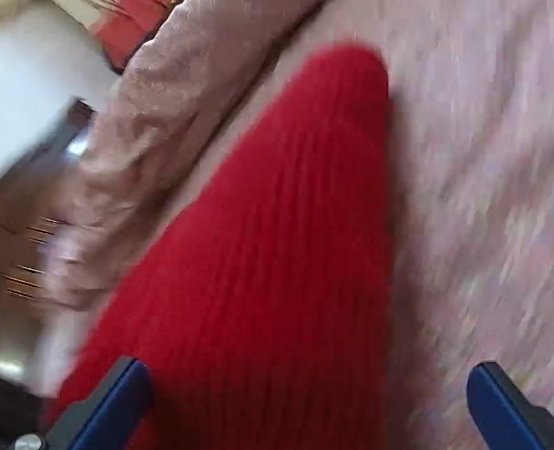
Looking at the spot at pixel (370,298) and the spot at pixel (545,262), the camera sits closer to the spot at pixel (545,262).
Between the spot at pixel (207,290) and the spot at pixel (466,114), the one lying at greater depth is the spot at pixel (466,114).
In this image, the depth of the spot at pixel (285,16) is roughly forty-seven centimetres.
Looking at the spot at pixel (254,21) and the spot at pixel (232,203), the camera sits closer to the spot at pixel (232,203).
